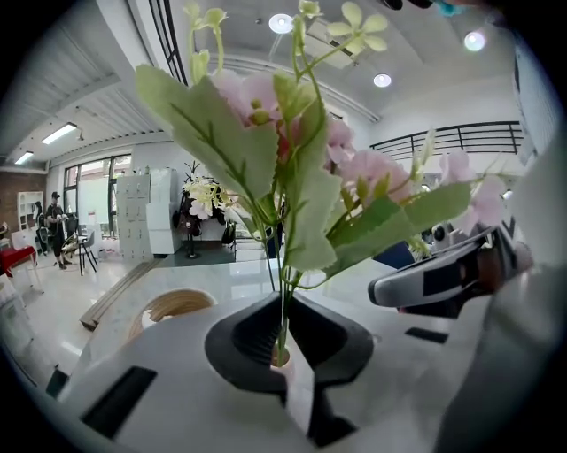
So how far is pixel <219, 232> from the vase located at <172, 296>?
roughly 288.3 cm
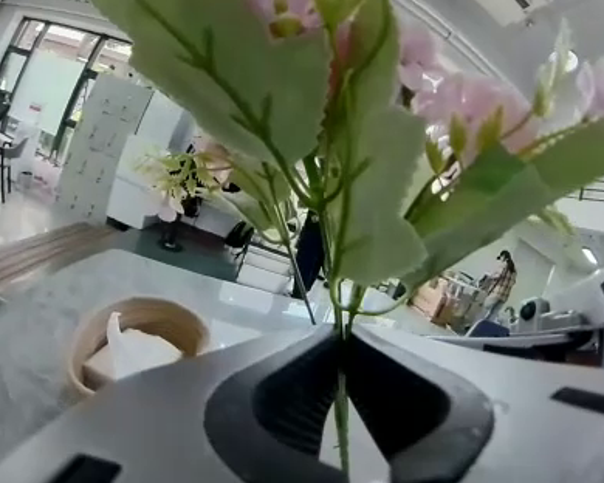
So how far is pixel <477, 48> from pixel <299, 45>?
roughly 530.6 cm
